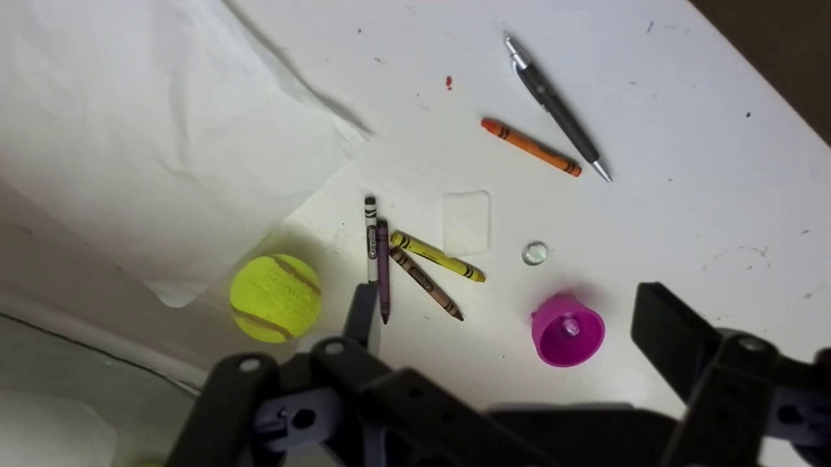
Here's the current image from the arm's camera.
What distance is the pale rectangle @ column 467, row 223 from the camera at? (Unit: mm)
369 millimeters
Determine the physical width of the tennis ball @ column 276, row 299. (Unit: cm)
5.9 centimeters
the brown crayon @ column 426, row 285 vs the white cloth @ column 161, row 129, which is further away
the brown crayon
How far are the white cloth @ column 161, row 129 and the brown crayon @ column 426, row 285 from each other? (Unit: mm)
216 millimeters
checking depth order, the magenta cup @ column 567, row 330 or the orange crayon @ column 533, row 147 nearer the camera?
the orange crayon
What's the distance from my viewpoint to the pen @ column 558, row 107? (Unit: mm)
333 millimeters
